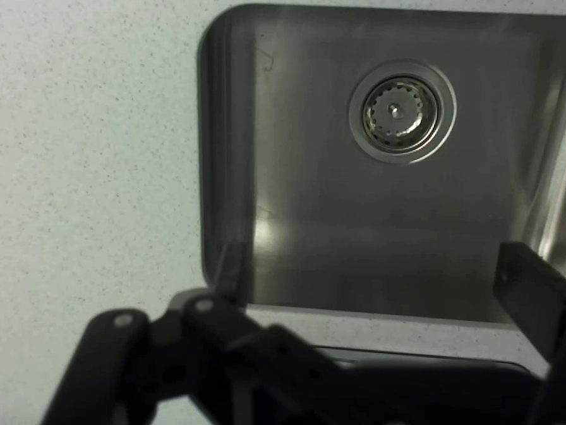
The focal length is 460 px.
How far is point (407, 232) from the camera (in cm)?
56.1
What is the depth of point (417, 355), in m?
0.44
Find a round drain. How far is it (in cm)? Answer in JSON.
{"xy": [402, 98], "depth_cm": 52.2}
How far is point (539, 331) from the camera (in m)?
0.13
